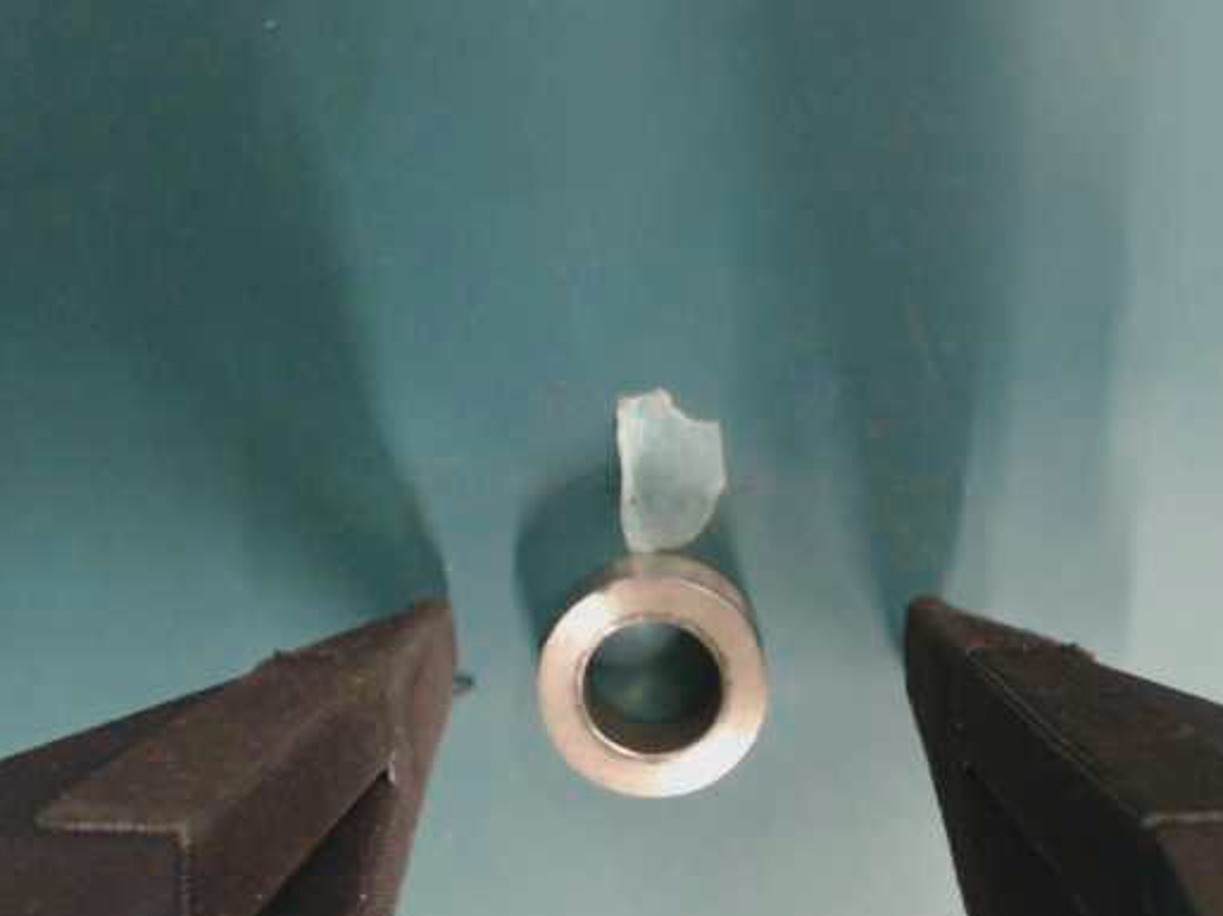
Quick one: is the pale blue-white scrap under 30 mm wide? yep
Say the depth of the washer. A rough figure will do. about 172 mm
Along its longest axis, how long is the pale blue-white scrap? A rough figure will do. about 17 mm
